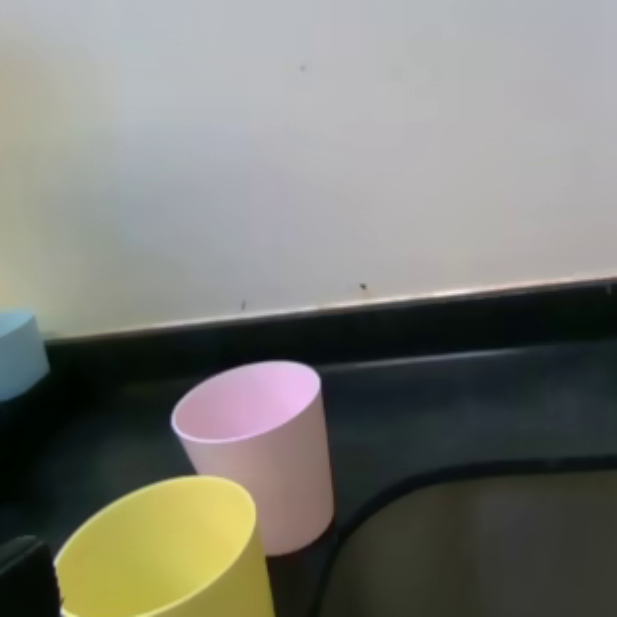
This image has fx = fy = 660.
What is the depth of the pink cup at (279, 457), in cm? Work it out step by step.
True size ≈ 6.6 cm
Edges: (195, 467), (328, 452)
Size in the image = √((328 - 195)² + (467 - 452)²) = 134 px
Distance from the camera = focal length × true size / size in the image = 660 × 6.6 / 134 = 32.5 cm
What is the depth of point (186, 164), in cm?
48.6
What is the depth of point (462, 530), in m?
0.390
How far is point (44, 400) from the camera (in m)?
0.508
